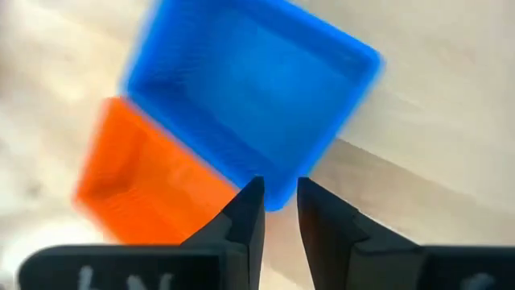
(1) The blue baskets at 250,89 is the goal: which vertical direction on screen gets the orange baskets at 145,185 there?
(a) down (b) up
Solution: b
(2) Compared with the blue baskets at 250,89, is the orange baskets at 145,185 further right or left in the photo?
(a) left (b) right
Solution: a
